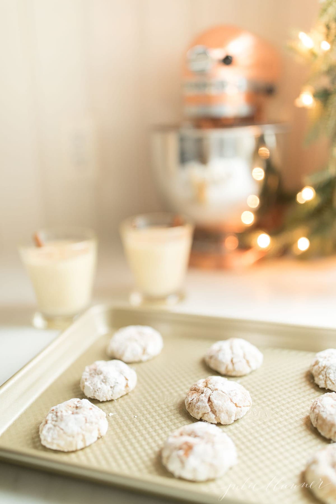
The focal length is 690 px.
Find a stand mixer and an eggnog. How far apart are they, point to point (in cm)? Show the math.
Stand mixer: pixel (221, 140), depth: about 82.9 cm
Eggnog: pixel (158, 256), depth: about 80.8 cm
Difference in the image plane: about 15.9 cm
Depth difference = 82.9 - 80.8 = 2.1 cm
Total distance = sqrt(difference in the image plane^2 + depth difference^2) = sqrt(15.9^2 + 2.1^2) = 16.0 cm
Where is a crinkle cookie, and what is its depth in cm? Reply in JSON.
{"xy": [198, 452], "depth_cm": 56.0}
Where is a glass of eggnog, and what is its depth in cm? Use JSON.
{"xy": [60, 273], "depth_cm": 77.0}
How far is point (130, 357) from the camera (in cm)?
69.1
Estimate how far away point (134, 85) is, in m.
0.999
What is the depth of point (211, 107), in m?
0.847
